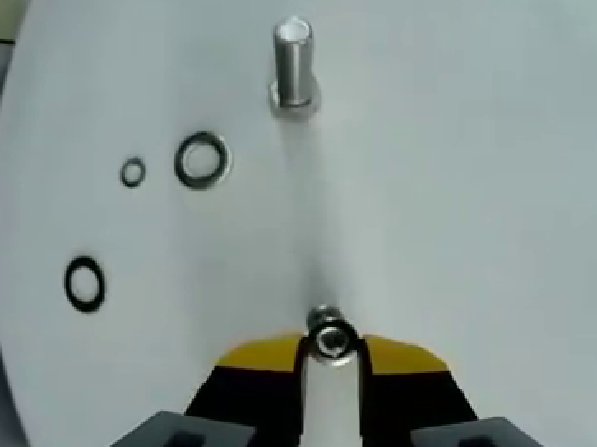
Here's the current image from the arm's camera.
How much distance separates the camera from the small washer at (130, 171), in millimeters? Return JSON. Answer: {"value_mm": 201}
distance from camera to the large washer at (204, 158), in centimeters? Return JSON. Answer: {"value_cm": 20.2}
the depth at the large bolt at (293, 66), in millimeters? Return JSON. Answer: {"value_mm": 160}
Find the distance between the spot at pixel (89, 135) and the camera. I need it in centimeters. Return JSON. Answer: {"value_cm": 20.5}
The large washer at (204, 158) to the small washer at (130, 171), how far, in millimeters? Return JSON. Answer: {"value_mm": 51}
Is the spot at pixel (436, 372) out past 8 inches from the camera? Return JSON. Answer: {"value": false}
